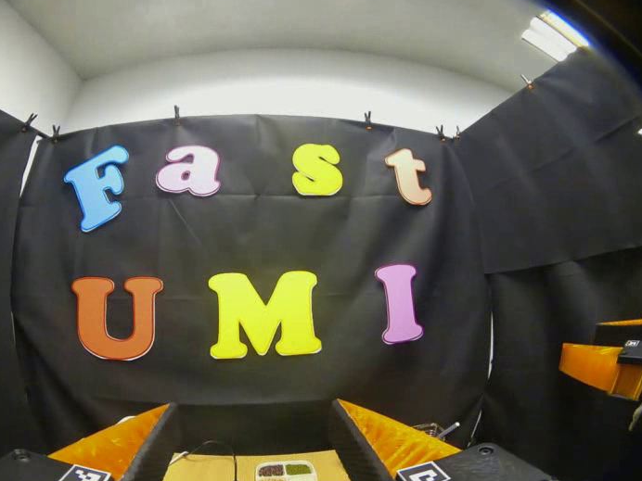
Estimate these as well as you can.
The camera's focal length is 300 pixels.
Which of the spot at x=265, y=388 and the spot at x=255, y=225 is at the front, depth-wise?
spot at x=265, y=388

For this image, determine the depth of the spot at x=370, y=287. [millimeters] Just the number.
928

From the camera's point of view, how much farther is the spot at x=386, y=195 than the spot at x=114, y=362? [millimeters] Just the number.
410

